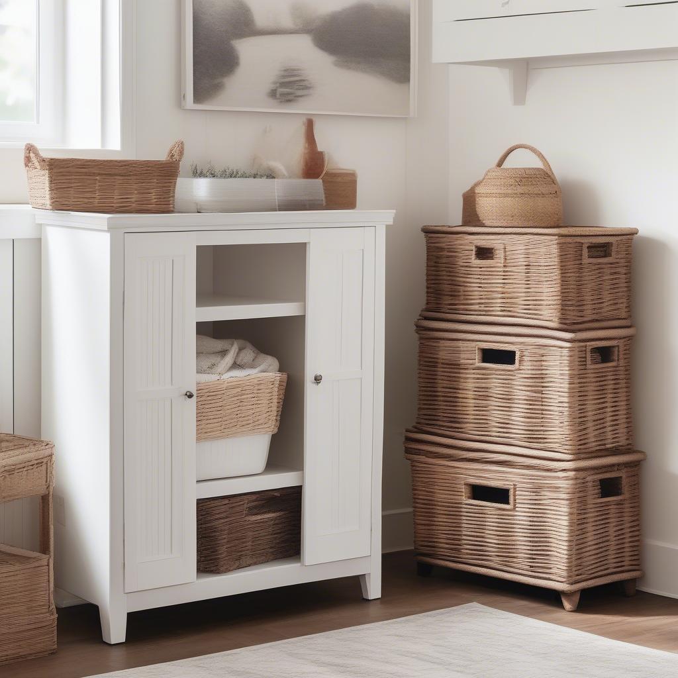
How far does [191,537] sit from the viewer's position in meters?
4.72

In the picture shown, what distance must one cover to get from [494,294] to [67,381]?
1272 mm

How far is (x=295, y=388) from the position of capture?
5135 mm

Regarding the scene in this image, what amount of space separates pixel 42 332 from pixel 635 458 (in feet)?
5.38

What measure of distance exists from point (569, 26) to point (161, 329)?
141 cm

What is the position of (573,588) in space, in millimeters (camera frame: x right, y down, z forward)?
(613, 651, 5128)

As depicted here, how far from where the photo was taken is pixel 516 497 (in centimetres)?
528

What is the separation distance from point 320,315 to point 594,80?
1.12 metres

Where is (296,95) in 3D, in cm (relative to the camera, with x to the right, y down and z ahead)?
(-12, -71, 568)

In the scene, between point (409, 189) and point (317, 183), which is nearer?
point (317, 183)

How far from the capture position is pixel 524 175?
5322 mm

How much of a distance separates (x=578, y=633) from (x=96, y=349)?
138 cm

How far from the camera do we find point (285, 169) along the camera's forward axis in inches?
215

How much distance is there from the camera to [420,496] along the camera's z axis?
5640 millimetres

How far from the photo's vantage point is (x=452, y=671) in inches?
171

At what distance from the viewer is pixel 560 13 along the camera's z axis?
516cm

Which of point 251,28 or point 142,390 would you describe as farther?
point 251,28

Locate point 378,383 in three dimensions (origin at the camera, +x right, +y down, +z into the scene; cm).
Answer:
(11, 12, 525)

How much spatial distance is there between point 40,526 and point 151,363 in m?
0.46

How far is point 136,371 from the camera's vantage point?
4.52 meters
